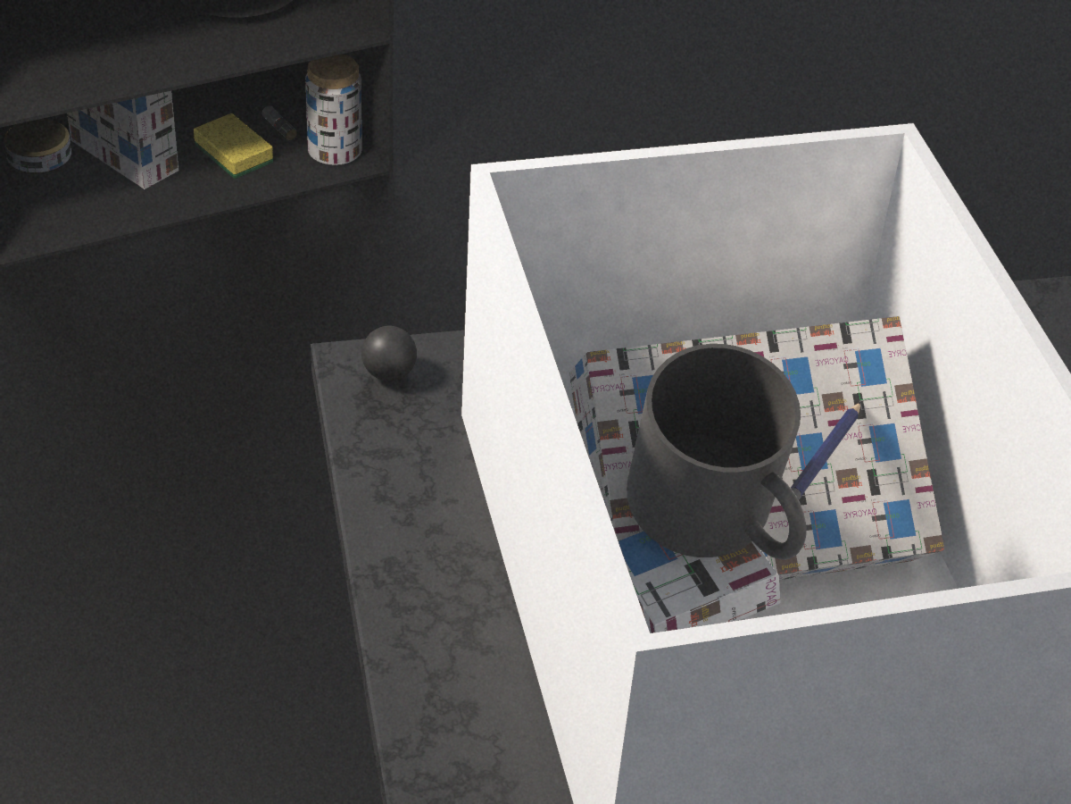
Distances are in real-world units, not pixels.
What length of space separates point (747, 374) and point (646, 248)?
181mm

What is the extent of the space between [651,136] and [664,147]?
4.804ft

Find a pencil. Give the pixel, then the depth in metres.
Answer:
(825, 451), 1.179 metres

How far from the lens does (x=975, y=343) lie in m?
1.189

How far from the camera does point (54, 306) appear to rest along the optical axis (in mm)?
2349

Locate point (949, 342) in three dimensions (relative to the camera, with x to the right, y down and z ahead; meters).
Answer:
(0.267, -0.038, 1.229)

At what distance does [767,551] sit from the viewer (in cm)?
111.7

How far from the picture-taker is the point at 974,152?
2.693 metres

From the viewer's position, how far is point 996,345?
1.161 meters

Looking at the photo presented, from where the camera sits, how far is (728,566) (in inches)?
44.85

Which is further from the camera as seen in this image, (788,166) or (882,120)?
(882,120)

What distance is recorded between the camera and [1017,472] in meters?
1.153

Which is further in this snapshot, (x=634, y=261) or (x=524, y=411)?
(x=634, y=261)

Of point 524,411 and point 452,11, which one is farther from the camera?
point 452,11

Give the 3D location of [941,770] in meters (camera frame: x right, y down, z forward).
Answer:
(0.227, 0.206, 1.067)

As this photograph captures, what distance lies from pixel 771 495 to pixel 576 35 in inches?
72.60

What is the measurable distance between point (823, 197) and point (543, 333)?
0.931 ft

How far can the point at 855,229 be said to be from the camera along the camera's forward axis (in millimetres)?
1308
